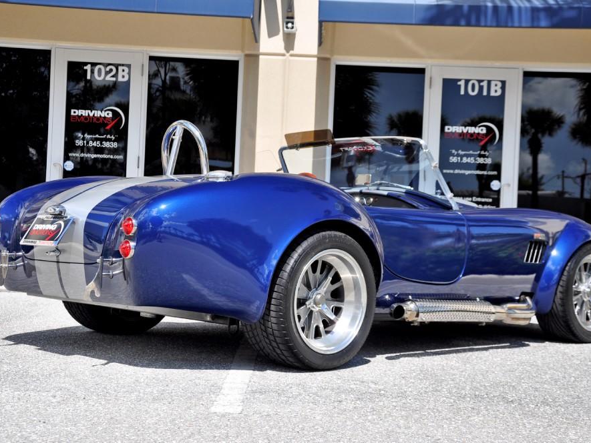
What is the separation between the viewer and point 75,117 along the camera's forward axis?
1026cm

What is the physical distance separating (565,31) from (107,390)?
8.27 metres

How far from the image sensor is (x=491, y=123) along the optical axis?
33.1 ft

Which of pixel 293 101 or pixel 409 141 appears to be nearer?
pixel 409 141

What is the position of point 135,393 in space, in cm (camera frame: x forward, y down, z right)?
(338, 71, -66)

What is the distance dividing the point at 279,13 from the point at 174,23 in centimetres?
134

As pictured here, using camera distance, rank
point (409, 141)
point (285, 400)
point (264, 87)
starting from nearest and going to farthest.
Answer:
point (285, 400) → point (409, 141) → point (264, 87)

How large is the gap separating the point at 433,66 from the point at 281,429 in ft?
25.7

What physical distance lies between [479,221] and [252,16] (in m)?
4.56

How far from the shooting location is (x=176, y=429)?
287 cm

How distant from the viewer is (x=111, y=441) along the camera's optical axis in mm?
2711

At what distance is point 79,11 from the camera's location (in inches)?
398

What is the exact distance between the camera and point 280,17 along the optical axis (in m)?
9.76

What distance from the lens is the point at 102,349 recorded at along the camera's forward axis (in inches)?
175

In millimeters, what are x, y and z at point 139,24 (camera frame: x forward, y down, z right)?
(10100, -2421, -1909)

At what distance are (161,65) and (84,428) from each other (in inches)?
314

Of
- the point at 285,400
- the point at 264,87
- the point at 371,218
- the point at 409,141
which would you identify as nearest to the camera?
the point at 285,400

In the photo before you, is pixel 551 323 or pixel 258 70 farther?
pixel 258 70

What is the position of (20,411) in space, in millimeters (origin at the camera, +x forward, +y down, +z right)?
(3051, 705, -1017)

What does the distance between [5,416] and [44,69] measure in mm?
8004

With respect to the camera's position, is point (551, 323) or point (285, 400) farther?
point (551, 323)

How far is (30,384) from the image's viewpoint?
3.49 metres

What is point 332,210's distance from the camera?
4.00 metres
